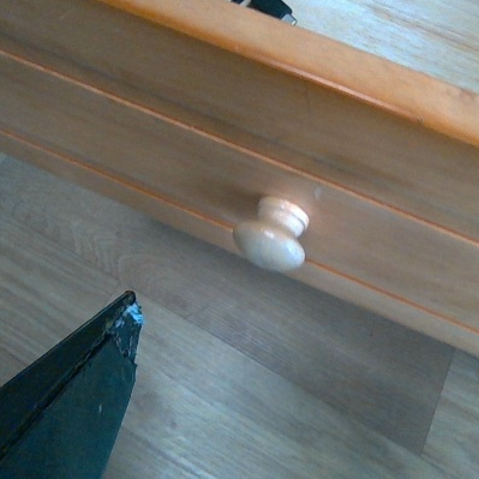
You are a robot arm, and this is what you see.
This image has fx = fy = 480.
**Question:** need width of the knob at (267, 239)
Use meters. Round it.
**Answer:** 0.02 m wide.

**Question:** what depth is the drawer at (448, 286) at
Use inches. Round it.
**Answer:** Maybe 6 in.

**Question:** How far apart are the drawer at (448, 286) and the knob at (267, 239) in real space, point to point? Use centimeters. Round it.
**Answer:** Straight line: 7 cm.

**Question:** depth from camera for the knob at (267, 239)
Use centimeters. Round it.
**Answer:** 15 cm, roughly.

